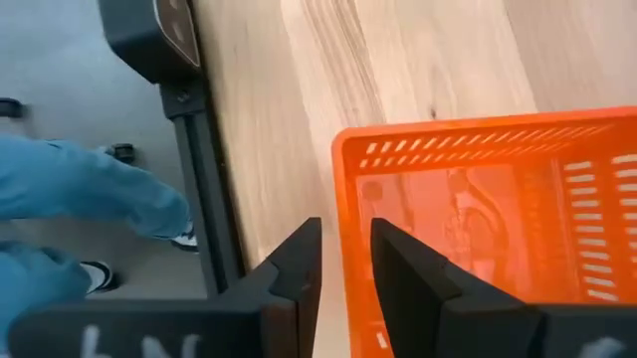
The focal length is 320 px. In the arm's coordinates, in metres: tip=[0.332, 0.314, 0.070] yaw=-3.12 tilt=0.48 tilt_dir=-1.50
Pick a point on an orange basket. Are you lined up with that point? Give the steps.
Orange basket: pixel (508, 188)
Where the gripper would land: (339, 228)
Error right in the picture ≈ 0.100 m
Error up in the picture ≈ 0.023 m
Picture right, in the arm's axes = (cos(yaw), sin(yaw)) = (cos(-3.12), sin(-3.12)) = (-1.000, -0.022)
Picture up, in the arm's axes = (-sin(yaw), cos(yaw)) = (0.022, -1.000)
Move = error right × picture right + error up × picture up = 0.100 × (-1.000, -0.022) + 0.023 × (0.022, -1.000) = (-0.099, -0.025) m
Target = tip + move = (0.332, 0.314) + (-0.099, -0.025) = (0.233, 0.289) m
Length of the move = √((-0.099)² + (-0.025)²) = 0.102 m
Lined up (within 0.02 m)? 0.102 ≥ 0.02, so no
